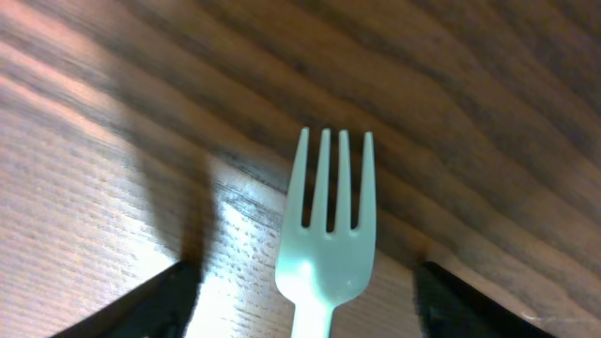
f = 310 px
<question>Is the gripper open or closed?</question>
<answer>The gripper is open, with a gap between its two dark fingertips.</answer>
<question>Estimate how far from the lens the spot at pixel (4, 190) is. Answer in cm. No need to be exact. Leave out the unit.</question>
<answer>8</answer>
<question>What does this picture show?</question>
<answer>A pale green fork lies on a dark wood-grain surface between the two dark fingertips of a gripper.</answer>
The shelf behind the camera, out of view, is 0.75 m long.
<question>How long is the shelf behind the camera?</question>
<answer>0.75 m</answer>
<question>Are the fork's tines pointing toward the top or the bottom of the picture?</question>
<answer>Toward the top</answer>
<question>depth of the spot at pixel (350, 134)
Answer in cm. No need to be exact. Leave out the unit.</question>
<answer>7</answer>
